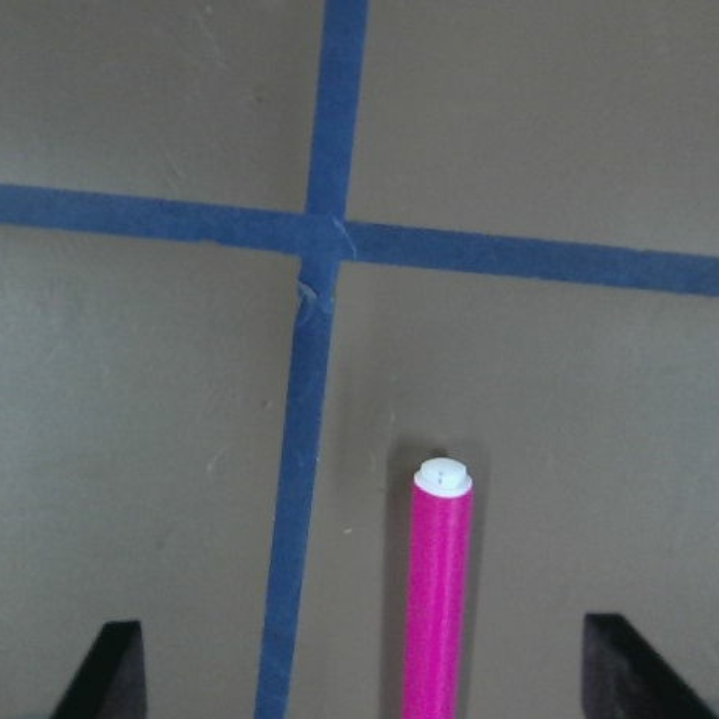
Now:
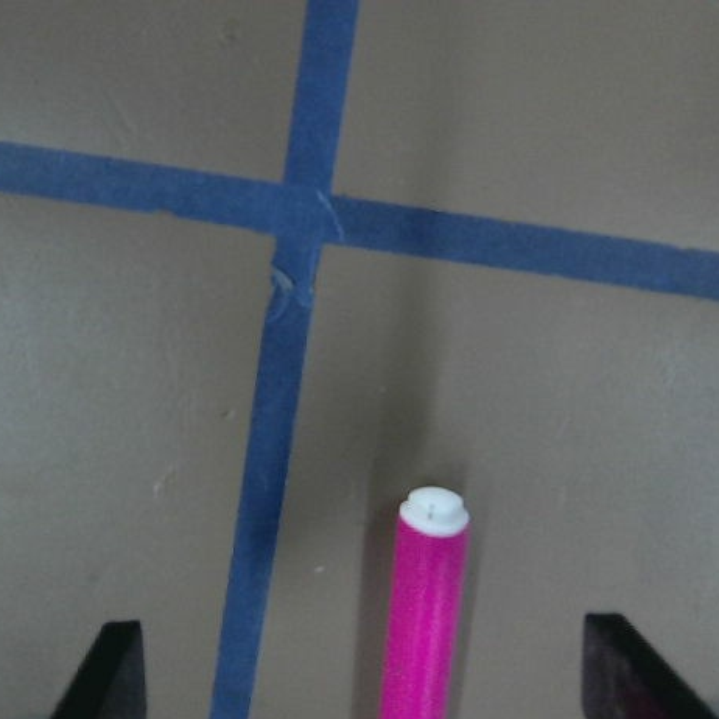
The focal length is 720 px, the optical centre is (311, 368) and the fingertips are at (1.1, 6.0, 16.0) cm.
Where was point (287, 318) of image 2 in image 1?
[312, 323]
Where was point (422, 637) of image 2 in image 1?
[437, 583]
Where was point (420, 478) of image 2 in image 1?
[430, 452]
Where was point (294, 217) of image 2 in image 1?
[315, 240]
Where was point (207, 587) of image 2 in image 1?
[255, 549]
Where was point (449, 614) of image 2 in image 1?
[460, 563]
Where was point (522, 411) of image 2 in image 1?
[512, 392]
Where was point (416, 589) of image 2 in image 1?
[430, 541]
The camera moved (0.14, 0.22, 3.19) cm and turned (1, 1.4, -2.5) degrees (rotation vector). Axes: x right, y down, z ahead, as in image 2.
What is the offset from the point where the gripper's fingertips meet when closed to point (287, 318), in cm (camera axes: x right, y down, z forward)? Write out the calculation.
In image 1: (312, 323)
Lens distortion: small
With the camera's turn undone = (312, 323) rotated by (-1, -1.4, 2.5) degrees = (296, 335)
Parallax in y = 335 - 318 = 17 px
Pixels from centre = 335 - 368 = -33 px
Depth = (focal length × move down - pixels from centre × move ahead) / parallax = (720 × 0.22 - (-33) × 3.19) / 17 = (158.4 - (-105.27)) / 17 = 263.67 / 17 = 15.5 cm
Right of the camera = (x - centre x) × depth / focal length = (287 - 311) × 15.5 / 720 = -0.5 cm
Down from the camera = (y - centre y) × depth / focal length = (318 - 368) × 15.5 / 720 = -1.1 cm
From the fingertips = (right, down, depth) - fingertips = (-0.5, -1.1, 15.5) - (1.1, 6.0, 16.0) = (-1.6, -7.1, -0.5) cm
Between the fingers? no
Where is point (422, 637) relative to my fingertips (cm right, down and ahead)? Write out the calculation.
In image 1: (437, 583)
Lens distortion: small
With the camera's turn undone = (437, 583) rotated by (-1, -1.4, 2.5) degrees = (410, 601)
Parallax in y = 601 - 637 = -36 px
Pixels from centre = 601 - 368 = 233 px
Depth = (focal length × move down - pixels from centre × move ahead) / parallax = (720 × 0.22 - 233 × 3.19) / (-36) = (158.4 - 743.27) / (-36) = -584.87 / (-36) = 16.2 cm
Right of the camera = (x - centre x) × depth / focal length = (422 - 311) × 16.2 / 720 = 2.5 cm
Down from the camera = (y - centre y) × depth / focal length = (637 - 368) × 16.2 / 720 = 6.1 cm
From the fingertips = (right, down, depth) - fingertips = (2.5, 6.1, 16.2) - (1.1, 6.0, 16.0) = (1.4, 0.1, 0.2) cm
Between the fingers? yes
